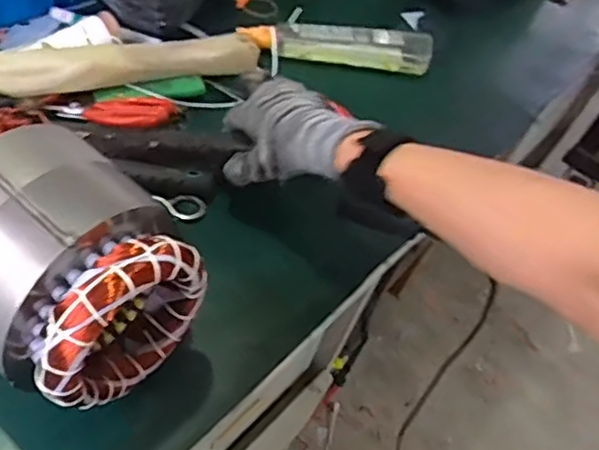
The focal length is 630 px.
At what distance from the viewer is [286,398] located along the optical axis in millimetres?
861

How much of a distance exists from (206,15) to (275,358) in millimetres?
481

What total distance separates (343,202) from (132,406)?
241 mm

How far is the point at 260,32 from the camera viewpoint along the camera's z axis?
2.448ft

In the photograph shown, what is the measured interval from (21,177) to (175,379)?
18.8 cm

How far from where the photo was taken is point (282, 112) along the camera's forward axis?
0.542m

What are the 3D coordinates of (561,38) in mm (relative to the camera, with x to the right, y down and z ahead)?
(329, -236, 974)

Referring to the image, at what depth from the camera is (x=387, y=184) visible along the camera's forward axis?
48.9 centimetres

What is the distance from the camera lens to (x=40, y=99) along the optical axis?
24.26 inches

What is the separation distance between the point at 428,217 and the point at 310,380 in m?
0.492

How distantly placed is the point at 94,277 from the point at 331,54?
492 mm

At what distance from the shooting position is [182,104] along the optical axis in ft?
2.192

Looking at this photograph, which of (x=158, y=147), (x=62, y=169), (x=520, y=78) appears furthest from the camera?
(x=520, y=78)

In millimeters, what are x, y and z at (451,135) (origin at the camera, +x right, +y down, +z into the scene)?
(163, -96, 798)

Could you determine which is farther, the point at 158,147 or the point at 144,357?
the point at 158,147

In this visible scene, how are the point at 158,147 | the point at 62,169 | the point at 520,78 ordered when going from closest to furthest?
the point at 62,169 → the point at 158,147 → the point at 520,78

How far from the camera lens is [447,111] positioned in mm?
793

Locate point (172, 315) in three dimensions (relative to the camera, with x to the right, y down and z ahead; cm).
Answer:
(-9.2, 6.4, 43.9)

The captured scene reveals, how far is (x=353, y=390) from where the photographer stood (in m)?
1.393

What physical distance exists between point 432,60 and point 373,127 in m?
0.313

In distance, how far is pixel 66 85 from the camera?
0.621 meters

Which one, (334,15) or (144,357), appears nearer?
(144,357)
